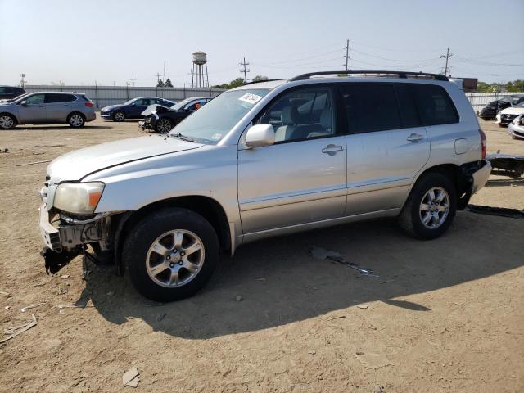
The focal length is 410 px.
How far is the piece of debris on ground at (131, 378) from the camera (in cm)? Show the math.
Edge pixels: (133, 366), (134, 387)
Real size ≈ 13.3 cm
Size in pixels = √((134 − 133)² + (387 − 366)²) = 21 px
Depth = focal length × real size / size in pixels = 410 × 13.3 / 21 = 259.7 cm
